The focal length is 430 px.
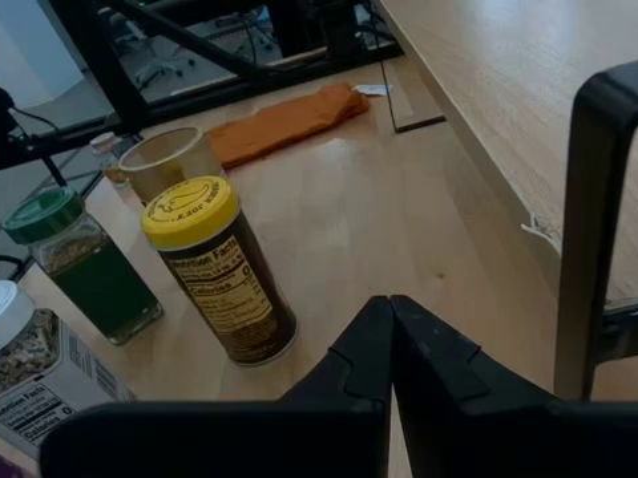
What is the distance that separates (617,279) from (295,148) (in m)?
0.457

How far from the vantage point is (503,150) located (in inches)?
4.16

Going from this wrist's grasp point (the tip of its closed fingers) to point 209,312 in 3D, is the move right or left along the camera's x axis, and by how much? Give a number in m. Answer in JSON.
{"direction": "left", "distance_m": 0.080}

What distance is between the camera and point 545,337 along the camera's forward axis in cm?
22.1

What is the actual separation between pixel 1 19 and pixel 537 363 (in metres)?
4.686

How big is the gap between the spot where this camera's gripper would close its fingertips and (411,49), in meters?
0.144

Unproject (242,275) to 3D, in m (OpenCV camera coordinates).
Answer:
(-0.040, 0.020, 0.234)

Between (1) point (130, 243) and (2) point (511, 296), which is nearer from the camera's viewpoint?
(2) point (511, 296)

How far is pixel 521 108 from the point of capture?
120 mm

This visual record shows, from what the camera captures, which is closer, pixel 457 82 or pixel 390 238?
pixel 457 82

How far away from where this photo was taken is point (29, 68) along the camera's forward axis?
3805 mm

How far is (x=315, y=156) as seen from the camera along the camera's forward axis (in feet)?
1.541

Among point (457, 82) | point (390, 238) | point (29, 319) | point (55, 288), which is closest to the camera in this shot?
point (457, 82)

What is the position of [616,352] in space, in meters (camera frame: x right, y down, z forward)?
(0.051, 0.020, 0.070)

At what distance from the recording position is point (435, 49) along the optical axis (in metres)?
0.183

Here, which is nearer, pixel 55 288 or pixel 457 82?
pixel 457 82

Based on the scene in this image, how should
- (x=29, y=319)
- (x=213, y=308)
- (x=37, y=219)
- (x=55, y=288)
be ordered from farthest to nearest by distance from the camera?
1. (x=55, y=288)
2. (x=37, y=219)
3. (x=213, y=308)
4. (x=29, y=319)

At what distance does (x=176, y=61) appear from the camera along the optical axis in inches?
155.98

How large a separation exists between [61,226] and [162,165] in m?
0.072

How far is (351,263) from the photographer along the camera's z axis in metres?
0.315

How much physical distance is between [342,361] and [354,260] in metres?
0.249

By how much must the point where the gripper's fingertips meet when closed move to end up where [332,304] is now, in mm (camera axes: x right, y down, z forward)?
(-9, 25, 181)

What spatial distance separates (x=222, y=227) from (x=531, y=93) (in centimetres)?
15.0

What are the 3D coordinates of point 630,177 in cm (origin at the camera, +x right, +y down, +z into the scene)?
(6.4, -1.3, 8.3)

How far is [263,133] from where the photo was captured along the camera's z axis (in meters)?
0.536

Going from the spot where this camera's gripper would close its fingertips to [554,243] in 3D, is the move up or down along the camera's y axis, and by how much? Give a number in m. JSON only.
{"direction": "up", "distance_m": 0.018}

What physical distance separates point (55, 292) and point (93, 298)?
5.59 inches
